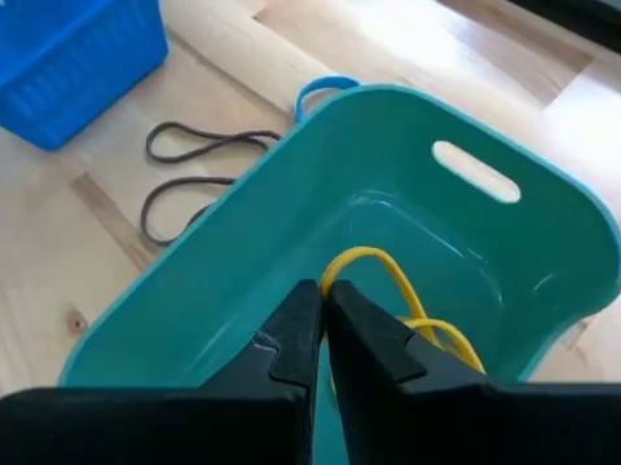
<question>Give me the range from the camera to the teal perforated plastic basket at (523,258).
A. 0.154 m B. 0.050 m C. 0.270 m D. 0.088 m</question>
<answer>A</answer>
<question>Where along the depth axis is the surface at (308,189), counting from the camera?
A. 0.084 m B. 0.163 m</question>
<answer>B</answer>
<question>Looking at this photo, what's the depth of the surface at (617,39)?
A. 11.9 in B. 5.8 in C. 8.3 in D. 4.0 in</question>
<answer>C</answer>
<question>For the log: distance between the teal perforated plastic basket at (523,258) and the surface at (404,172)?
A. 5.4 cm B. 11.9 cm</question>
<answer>A</answer>
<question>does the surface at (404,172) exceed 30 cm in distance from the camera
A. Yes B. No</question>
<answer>B</answer>
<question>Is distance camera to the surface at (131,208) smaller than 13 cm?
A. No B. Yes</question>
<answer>A</answer>
